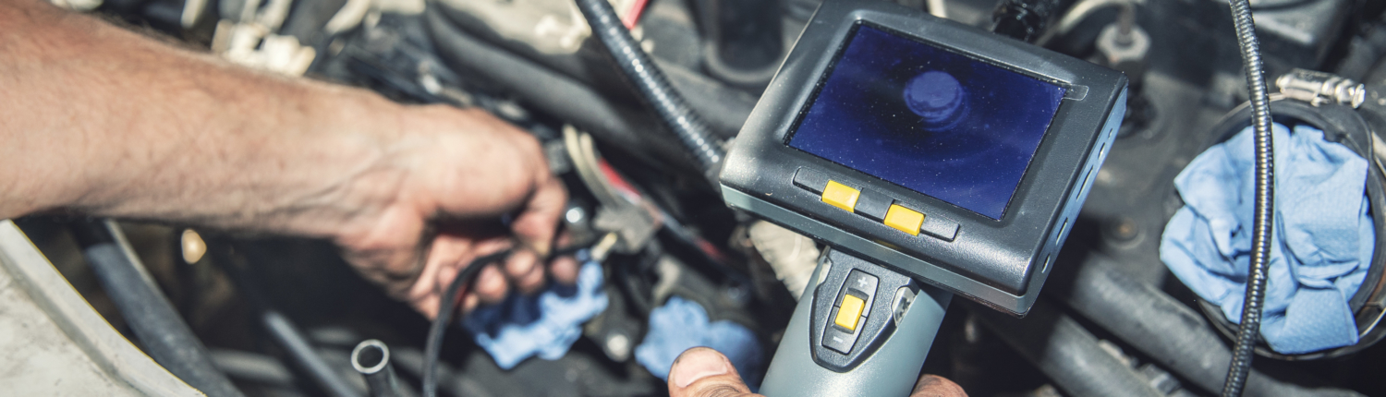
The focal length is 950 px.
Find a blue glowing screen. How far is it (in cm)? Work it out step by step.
Position in the image: (929, 119)
Edges: (815, 97), (1037, 141)
Size in pixels = √((1037 - 815)² + (141 - 97)²) = 226 px
Physical size ≈ 7.5 cm
Distance from the camera = focal length · physical size / size in pixels = 950 · 7.5 / 226 = 31.5 cm
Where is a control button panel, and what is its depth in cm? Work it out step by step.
Position in the image: (875, 205)
Edges: (795, 176), (956, 235)
Size in pixels = √((956 - 795)² + (235 - 176)²) = 171 px
Physical size ≈ 5.4 cm
Distance from the camera = focal length · physical size / size in pixels = 950 · 5.4 / 171 = 30.0 cm
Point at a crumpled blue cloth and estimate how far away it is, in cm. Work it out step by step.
Position in the image: (1296, 244)
Edges: (1208, 150), (1355, 341)
Size in pixels = √((1355 - 1208)² + (341 - 150)²) = 241 px
Physical size ≈ 8.5 cm
Distance from the camera = focal length · physical size / size in pixels = 950 · 8.5 / 241 = 33.5 cm
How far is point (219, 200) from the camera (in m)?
0.43
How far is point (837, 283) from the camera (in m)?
0.32
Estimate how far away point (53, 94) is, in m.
0.39
